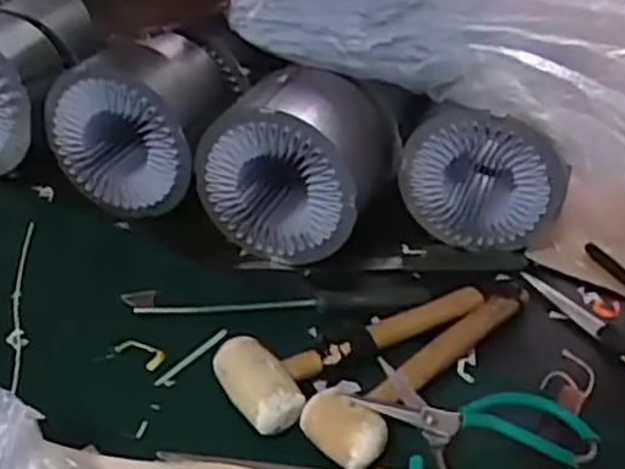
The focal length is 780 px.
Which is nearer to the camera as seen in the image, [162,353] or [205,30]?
[162,353]

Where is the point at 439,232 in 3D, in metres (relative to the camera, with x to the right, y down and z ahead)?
(0.131, -0.003, 0.808)

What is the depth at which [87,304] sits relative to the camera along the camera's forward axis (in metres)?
0.67

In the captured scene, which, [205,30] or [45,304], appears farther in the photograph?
[205,30]

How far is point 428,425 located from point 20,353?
326 mm

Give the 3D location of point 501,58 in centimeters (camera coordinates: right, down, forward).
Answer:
(16.2, -15.1, 66.7)

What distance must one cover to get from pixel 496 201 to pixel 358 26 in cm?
21.9

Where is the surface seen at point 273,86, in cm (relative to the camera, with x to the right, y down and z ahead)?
(-3.7, -14.1, 73.8)

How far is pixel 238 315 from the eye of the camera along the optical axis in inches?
26.55

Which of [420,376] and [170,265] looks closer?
[420,376]

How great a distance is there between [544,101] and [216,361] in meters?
0.34

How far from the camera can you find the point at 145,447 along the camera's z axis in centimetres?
56.4

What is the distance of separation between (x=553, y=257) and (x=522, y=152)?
0.428ft

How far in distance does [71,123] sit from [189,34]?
0.15m

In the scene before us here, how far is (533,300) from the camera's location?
72.6cm

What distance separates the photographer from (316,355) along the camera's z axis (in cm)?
61.5

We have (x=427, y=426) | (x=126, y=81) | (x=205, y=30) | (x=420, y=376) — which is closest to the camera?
(x=427, y=426)

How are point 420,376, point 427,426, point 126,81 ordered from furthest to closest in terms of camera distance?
point 126,81
point 420,376
point 427,426

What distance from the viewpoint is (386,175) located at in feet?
2.62

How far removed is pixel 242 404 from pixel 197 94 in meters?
0.34

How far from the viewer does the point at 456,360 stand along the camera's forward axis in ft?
2.12

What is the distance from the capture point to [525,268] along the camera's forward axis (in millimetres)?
772

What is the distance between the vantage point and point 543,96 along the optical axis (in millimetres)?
645
